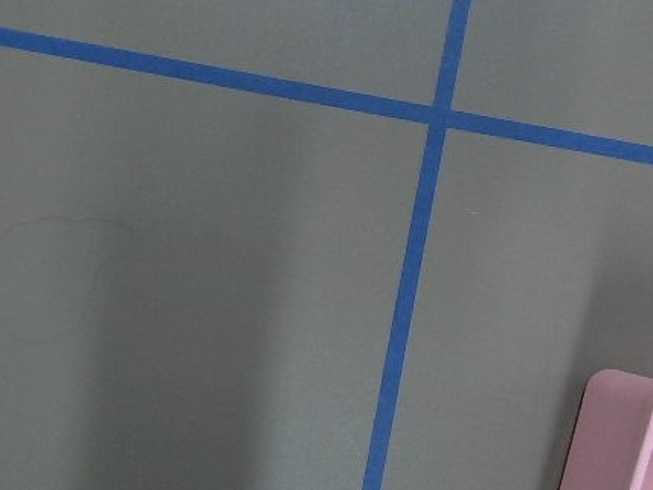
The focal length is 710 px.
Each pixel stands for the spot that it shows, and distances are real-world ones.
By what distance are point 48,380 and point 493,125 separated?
0.279m

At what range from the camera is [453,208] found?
383mm

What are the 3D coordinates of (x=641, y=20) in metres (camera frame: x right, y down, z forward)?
(0.173, -0.124, 0.381)

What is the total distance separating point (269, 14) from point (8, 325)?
221 mm

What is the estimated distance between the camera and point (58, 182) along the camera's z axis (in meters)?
0.388

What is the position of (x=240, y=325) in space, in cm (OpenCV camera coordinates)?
(-4.7, 4.4, 38.5)

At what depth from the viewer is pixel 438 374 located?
0.382 m

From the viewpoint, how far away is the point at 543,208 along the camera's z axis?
381 mm

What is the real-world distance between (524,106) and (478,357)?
14.0 cm

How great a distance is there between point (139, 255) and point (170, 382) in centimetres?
7.1

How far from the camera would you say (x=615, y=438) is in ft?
1.021

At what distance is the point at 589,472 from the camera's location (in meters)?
0.335

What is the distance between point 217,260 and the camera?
0.386 metres

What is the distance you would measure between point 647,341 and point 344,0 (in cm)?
24.9

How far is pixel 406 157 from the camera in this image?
1.259 ft

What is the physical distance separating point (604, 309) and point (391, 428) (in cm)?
13.3

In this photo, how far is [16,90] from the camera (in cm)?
38.9

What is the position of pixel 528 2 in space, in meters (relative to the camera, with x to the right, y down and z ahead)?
(0.111, -0.134, 0.383)
